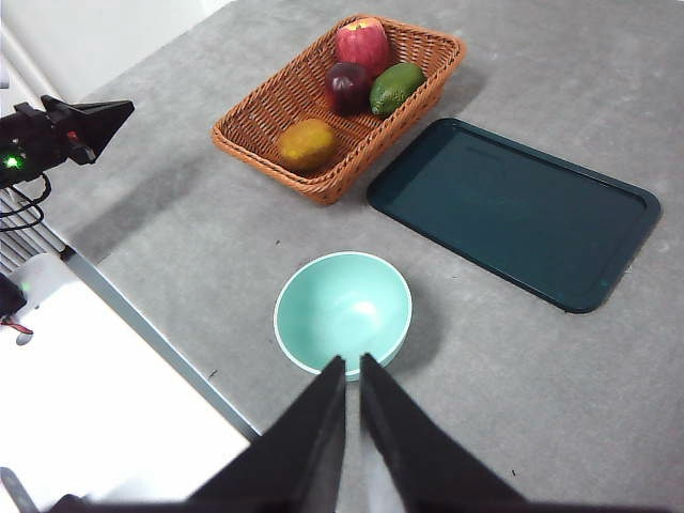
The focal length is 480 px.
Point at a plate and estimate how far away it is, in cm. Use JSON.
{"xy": [513, 207], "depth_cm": 50.3}
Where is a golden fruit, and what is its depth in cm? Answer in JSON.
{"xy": [307, 143], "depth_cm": 54.1}
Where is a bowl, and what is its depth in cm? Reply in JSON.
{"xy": [342, 310], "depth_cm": 46.4}
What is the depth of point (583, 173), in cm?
51.1
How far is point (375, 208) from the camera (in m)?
0.541
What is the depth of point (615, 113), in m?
0.560
